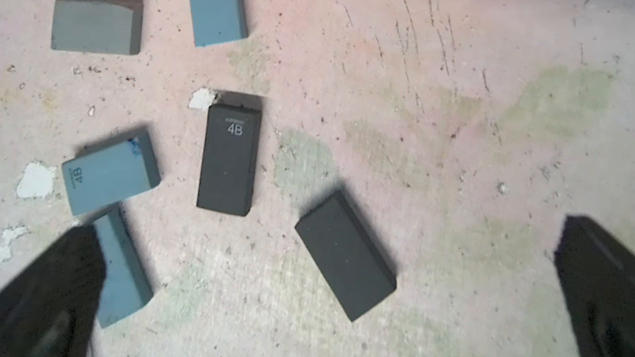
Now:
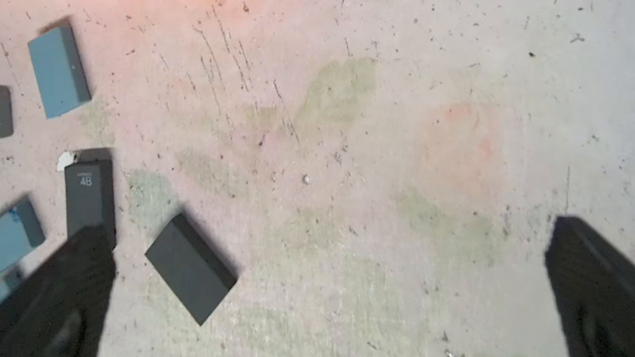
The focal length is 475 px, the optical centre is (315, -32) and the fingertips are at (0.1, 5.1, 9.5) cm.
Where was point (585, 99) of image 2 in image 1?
out of view
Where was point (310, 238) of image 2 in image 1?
[494, 253]
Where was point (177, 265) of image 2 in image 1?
[334, 247]
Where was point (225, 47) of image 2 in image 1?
[429, 18]
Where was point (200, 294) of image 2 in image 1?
[360, 286]
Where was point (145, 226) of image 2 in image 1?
[290, 194]
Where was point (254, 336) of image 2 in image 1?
[405, 344]
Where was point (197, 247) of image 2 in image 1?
[359, 231]
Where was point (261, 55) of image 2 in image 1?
[473, 38]
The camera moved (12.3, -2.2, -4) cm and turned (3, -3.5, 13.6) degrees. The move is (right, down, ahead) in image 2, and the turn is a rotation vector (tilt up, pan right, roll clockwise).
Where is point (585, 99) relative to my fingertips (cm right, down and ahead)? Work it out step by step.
In image 1: out of view, so can't triangulate
Estimated depth ≈ 21.5 cm
Right of the camera ≈ 12.2 cm
Down from the camera ≈ 5.5 cm
From the fingertips = (right, down, depth) − fingertips = (12.2, 5.5, 21.5) − (0.1, 5.1, 9.5) = (12.1, 0.4, 12.0) cm
Between the fingers? no
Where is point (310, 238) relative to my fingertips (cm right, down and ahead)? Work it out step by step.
In image 1: (494, 253)
Lens distortion: small
With the camera's turn undone = (494, 253) rotated by (-3, 3.5, -13.6) degrees = (604, 240)
Parallax in x = 604 − 310 = 294 px
Pixels from centre = 604 − 315 = 289 px
Depth = (focal length × move right − pixels from centre × move ahead) / parallax = (475 × 12.3 − 289 × (-4)) / 294 = (5842.5 − (-1156)) / 294 = 6998.5 / 294 = 23.8 cm
Right of the camera ≈ -0.3 cm
Down from the camera ≈ 12.6 cm
From the fingertips = (right, down, depth) − fingertips = (-0.3, 12.6, 23.8) − (0.1, 5.1, 9.5) = (-0.4, 7.5, 14.3) cm
Between the fingers? no
